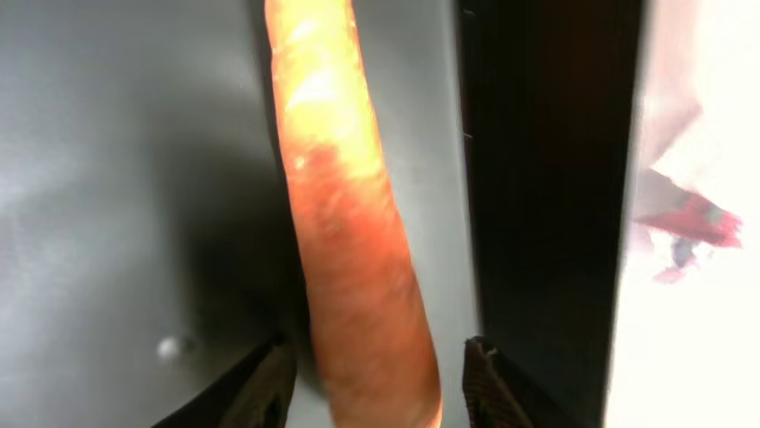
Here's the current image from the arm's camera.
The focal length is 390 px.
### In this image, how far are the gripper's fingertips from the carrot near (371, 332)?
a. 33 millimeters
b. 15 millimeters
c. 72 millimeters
b. 15 millimeters

